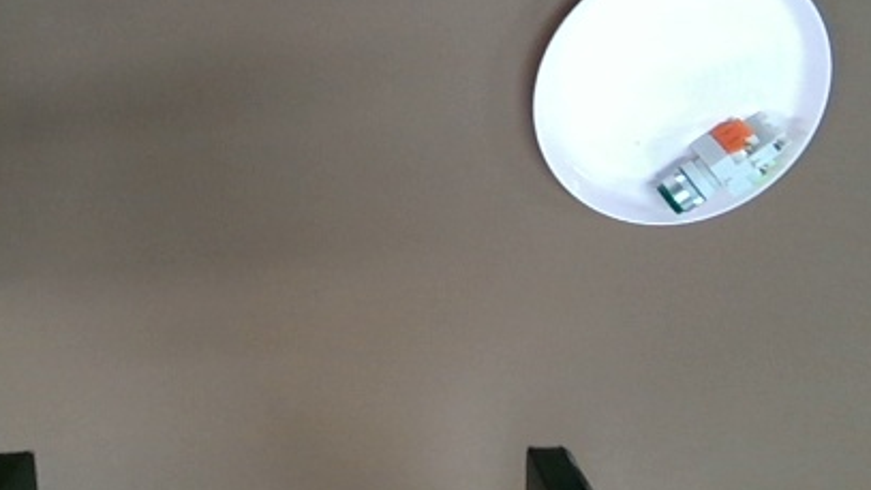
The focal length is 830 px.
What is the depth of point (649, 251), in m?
0.591
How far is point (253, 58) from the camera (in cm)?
54.2
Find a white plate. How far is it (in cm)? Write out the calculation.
Position in the image: (690, 41)
Edges: (544, 155), (821, 17)
Span in pixels = √((821 − 544)² + (155 − 17)²) = 309 px
True span ≈ 18.8 cm
Distance from the camera = focal length × true span / span in pixels = 830 × 18.8 / 309 = 50.5 cm
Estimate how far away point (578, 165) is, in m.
0.559
